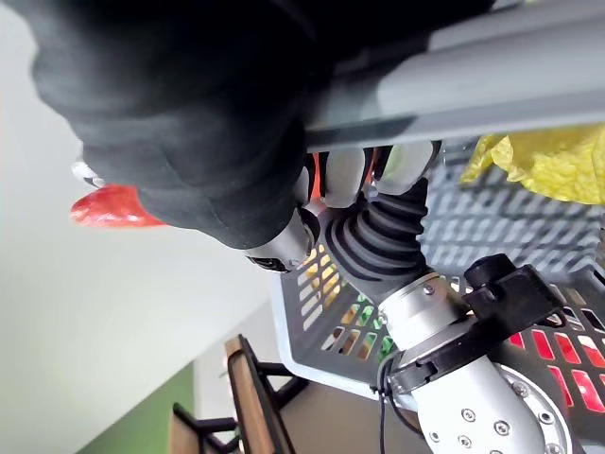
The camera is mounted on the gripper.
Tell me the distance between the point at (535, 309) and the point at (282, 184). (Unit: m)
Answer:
That's roughly 0.152 metres.
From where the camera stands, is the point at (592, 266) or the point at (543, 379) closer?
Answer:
The point at (543, 379) is closest.
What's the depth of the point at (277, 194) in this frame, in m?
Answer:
0.069 metres from the camera.
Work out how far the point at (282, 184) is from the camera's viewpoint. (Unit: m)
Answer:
It's about 0.067 metres away.
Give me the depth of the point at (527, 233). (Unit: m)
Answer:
The camera is 0.323 metres from the point at (527, 233).
